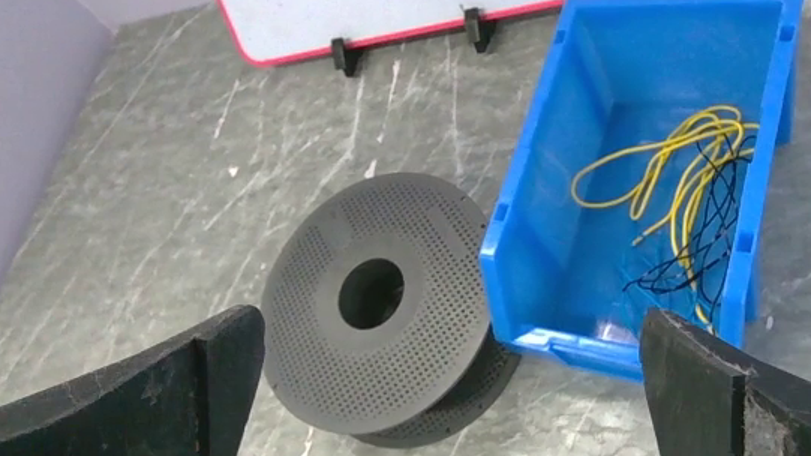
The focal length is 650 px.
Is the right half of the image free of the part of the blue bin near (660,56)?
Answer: no
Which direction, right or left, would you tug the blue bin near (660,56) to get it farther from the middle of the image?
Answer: right
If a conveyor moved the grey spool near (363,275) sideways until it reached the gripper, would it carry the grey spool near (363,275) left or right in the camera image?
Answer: right
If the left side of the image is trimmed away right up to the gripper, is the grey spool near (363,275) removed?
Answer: yes
